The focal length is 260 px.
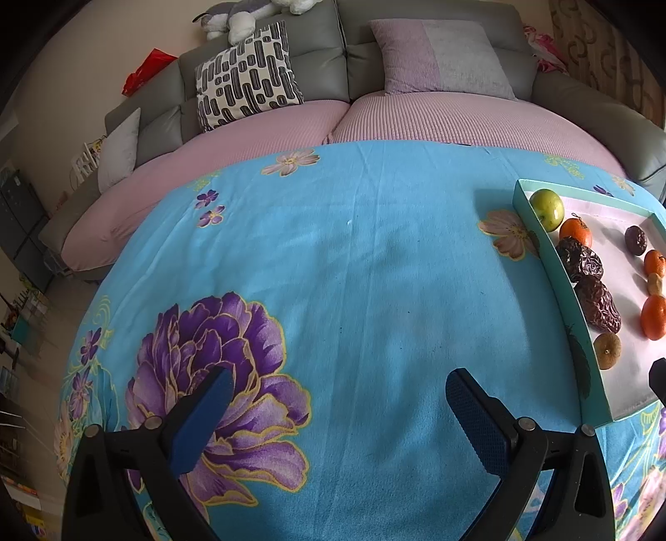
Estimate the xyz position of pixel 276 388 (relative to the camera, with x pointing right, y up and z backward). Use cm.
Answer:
(-3.9, -6.0, -15.1)

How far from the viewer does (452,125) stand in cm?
35.7

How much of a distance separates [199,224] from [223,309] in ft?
0.524

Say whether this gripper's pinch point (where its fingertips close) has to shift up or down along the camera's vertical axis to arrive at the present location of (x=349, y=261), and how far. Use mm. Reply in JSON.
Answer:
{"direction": "up", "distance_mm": 60}

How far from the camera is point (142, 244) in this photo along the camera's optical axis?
29.7cm

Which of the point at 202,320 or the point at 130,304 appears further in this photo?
the point at 130,304

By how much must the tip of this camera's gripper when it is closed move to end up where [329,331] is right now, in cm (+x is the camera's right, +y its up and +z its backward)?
(-0.5, 0.9, -3.9)

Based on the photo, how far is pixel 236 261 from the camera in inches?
9.09

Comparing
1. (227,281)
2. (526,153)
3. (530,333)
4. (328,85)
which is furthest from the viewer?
(328,85)

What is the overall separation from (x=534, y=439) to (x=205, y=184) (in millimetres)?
474

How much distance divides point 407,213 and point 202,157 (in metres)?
0.561

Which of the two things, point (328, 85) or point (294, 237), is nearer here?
point (294, 237)

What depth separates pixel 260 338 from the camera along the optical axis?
0.175 meters

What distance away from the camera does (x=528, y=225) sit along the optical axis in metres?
0.182

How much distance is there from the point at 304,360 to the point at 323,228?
129 millimetres

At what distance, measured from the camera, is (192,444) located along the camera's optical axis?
6.5 centimetres

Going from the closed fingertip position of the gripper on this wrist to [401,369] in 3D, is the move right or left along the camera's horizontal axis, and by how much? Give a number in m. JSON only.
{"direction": "right", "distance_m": 0.038}

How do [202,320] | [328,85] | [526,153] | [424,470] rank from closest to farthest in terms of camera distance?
1. [424,470]
2. [202,320]
3. [526,153]
4. [328,85]

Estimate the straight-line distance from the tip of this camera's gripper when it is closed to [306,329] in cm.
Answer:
4.8

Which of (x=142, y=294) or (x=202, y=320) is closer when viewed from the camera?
(x=202, y=320)

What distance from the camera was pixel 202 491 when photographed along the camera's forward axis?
111mm

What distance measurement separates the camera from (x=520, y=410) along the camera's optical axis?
11.0 centimetres

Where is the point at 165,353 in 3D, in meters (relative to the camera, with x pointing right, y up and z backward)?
(-0.147, -0.051, -0.178)

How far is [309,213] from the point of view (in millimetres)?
253

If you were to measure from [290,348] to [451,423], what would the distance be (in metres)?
0.112

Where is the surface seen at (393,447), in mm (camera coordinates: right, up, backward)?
(30, -84, -118)

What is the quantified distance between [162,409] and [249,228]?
0.654 feet
